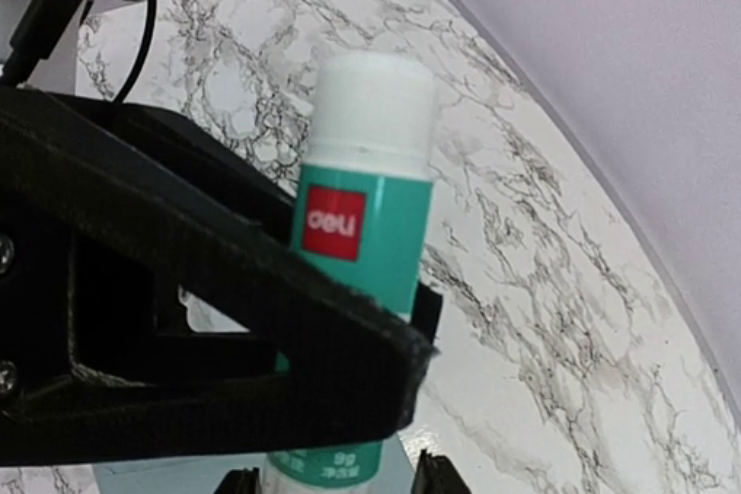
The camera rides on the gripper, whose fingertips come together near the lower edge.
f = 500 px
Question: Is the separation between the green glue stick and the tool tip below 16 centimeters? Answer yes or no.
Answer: Yes.

